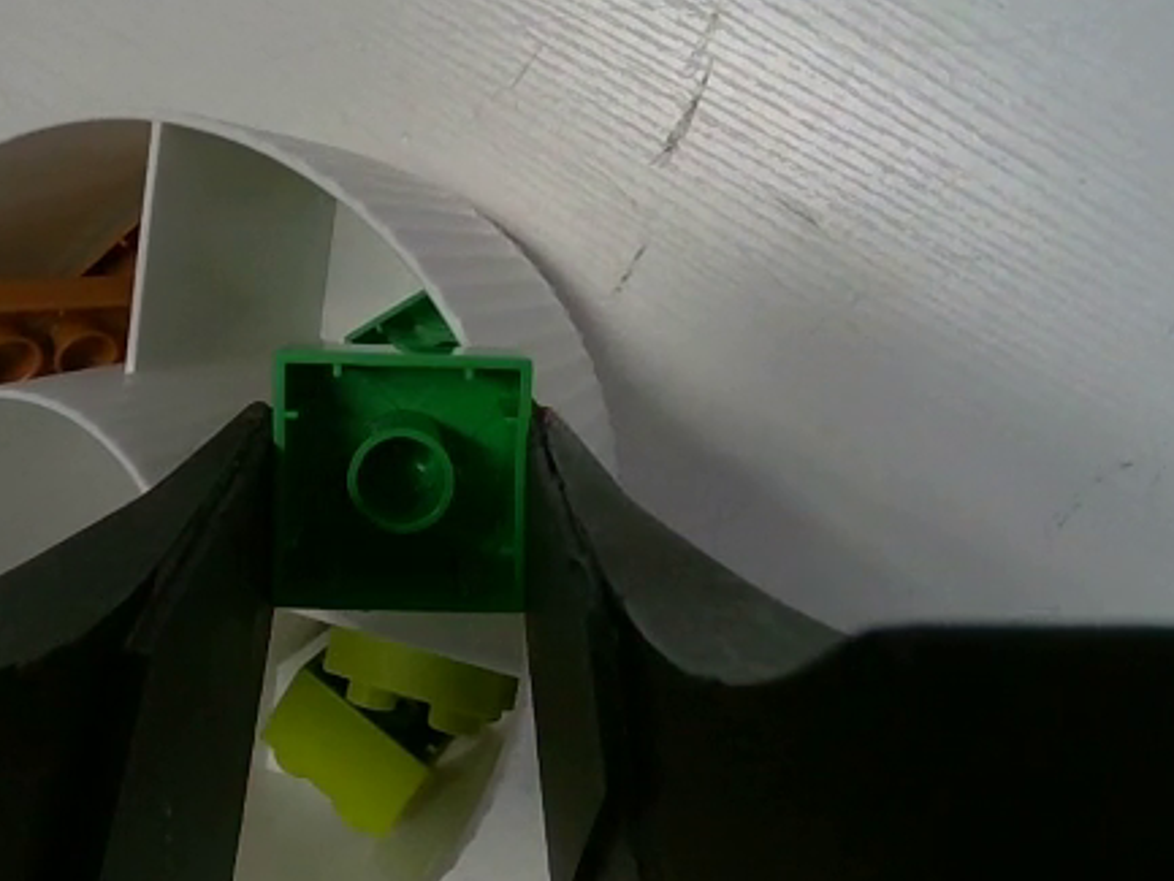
Say someone nudges the yellow-green lego @ column 326, row 744 straight toward the middle of the picture. Would it slide right or left?
Options: right | left
right
Suppose a lens blur is added that grows stronger with distance from the camera. Which of the yellow-green lego @ column 326, row 744 or the green lego @ column 399, row 470 would be more blurred?
Options: the yellow-green lego | the green lego
the yellow-green lego
